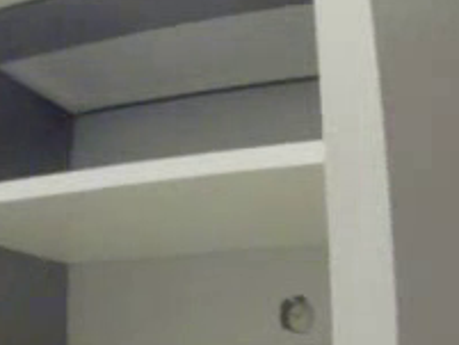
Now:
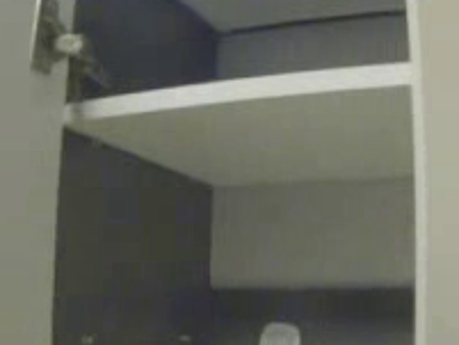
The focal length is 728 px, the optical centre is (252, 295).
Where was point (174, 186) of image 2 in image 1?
[25, 266]
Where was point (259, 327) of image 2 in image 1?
out of view
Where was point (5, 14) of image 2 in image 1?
out of view
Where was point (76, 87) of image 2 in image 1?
out of view
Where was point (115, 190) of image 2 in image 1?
out of view
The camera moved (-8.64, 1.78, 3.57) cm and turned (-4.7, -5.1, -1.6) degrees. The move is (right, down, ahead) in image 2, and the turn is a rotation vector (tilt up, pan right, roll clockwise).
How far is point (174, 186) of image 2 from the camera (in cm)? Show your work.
In image 1: (25, 266)
Lens distortion: too large to triangulate
Depth ~ 65.6 cm
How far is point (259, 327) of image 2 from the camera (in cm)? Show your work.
In image 1: out of view, so can't triangulate
Depth ~ 73.6 cm
